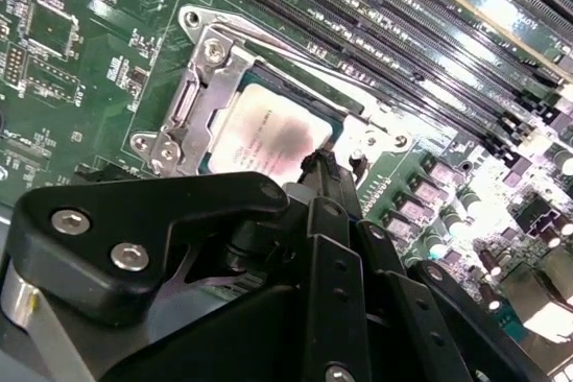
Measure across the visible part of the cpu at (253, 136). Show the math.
True span ≈ 3.5 cm
Edges: (225, 119), (299, 165)
Span in pixels = sqrt((299 - 225)^2 + (165 - 119)^2) = 87 px
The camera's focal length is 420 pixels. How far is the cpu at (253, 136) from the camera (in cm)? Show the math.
Depth = focal length * true span / span in pixels = 420 * 3.5 / 87 = 16.9 cm
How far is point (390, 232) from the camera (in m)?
0.19
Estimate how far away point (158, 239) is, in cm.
8.0
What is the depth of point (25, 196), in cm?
7.3
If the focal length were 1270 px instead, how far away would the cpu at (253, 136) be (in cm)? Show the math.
Depth = focal length * true span / span in pixels = 1270 * 3.5 / 87 = 51.1 cm
